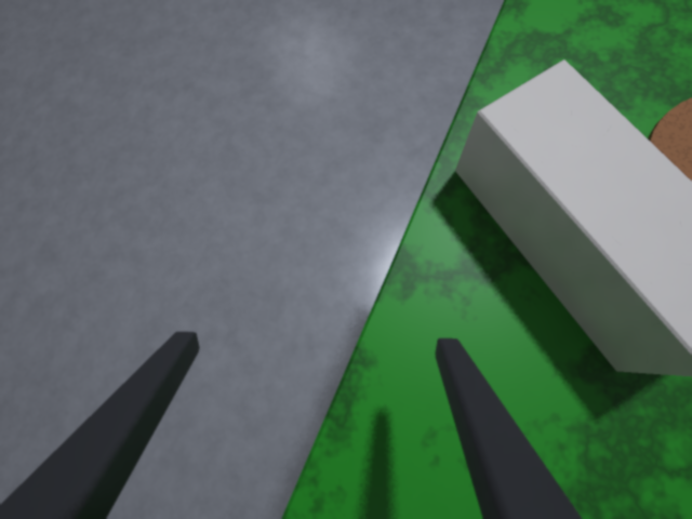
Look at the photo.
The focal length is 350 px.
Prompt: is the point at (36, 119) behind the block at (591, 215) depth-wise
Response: Yes.

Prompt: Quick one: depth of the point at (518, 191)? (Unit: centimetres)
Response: 16.9 cm.

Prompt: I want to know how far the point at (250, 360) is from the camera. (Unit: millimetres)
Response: 1092 mm.

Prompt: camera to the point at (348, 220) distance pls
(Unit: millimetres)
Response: 1179 mm.

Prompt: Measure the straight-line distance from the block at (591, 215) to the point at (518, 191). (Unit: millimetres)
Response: 34 mm.

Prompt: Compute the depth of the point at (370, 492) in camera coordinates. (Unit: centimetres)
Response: 17.6 cm.

